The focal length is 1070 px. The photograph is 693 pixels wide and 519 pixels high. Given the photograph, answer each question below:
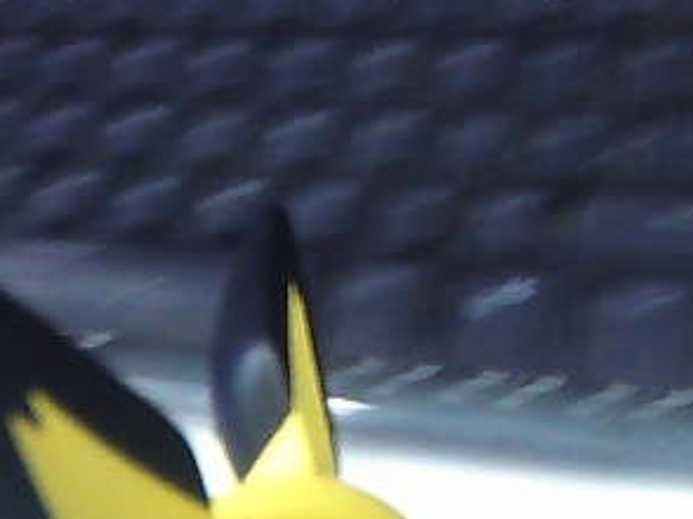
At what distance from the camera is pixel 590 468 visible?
0.670 feet

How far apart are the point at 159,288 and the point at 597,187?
3.38 inches

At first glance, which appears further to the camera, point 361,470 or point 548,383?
point 361,470

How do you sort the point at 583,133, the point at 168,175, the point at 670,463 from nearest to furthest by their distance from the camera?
the point at 670,463, the point at 583,133, the point at 168,175

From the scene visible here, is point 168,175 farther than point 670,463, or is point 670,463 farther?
point 168,175

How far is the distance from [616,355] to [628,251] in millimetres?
20

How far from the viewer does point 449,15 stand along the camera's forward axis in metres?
0.234

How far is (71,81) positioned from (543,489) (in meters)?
0.141

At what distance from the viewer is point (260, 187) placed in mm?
219

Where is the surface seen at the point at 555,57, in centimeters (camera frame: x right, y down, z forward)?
(4.2, -4.1, 21.9)

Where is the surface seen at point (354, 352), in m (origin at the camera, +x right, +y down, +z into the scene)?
(0.001, 0.017, 0.196)

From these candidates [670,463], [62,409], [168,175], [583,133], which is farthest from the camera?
[168,175]

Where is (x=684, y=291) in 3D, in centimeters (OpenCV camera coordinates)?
(5.7, 0.5, 17.9)

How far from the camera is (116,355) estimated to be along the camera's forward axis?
21.3 cm

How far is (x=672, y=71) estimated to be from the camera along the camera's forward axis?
20.8 centimetres

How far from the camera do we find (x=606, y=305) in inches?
7.15

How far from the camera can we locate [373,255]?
0.202 meters

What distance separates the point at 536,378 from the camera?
0.605ft

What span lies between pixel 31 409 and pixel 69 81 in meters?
0.209

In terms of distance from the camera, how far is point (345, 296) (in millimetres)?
198

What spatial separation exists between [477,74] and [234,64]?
0.183 feet

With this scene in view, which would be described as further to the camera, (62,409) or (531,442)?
(531,442)

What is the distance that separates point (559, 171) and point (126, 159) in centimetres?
9.3
